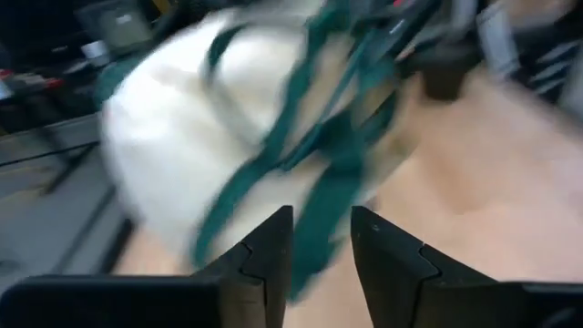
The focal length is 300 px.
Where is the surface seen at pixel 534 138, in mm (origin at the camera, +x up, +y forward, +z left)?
(45, 446, -367)

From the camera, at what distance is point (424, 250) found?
0.071 m

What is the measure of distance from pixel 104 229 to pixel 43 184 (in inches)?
46.39

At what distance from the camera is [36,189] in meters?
2.457

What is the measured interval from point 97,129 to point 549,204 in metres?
3.758

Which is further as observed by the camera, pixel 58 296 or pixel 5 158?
pixel 5 158

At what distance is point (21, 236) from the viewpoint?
6.550ft

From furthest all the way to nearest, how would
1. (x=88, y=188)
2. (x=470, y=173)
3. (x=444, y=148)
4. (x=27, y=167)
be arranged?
1. (x=27, y=167)
2. (x=88, y=188)
3. (x=444, y=148)
4. (x=470, y=173)

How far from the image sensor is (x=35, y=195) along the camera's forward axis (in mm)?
2397

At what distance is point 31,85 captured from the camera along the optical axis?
1911 mm

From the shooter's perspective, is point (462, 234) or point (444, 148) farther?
point (444, 148)

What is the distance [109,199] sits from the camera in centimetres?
209.5

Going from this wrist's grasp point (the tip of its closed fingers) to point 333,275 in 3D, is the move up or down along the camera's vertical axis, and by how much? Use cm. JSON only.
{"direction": "down", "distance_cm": 11.0}

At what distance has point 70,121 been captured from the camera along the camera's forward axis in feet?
11.671

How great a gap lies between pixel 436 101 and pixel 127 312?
645 mm

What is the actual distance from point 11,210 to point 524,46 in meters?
3.245

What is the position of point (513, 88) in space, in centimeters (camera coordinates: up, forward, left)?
(15.0, 55.8, -41.9)

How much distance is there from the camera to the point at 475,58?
517 millimetres

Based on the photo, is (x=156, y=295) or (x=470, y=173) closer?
(x=156, y=295)

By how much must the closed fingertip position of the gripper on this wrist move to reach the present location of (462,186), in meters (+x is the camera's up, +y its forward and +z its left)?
(-0.007, 0.297, -0.223)

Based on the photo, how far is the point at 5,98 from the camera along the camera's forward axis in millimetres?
1867

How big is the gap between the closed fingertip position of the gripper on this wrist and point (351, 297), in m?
0.253

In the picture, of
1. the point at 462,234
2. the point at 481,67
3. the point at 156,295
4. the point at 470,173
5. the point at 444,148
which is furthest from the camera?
the point at 481,67

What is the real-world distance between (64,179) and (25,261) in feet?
2.937

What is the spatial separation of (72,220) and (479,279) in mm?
2525

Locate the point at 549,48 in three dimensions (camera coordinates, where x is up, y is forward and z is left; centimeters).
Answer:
(27.3, 67.3, -58.9)

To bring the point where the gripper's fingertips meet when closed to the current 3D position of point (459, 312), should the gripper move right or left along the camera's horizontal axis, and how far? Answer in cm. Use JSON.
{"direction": "right", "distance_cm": 1.7}
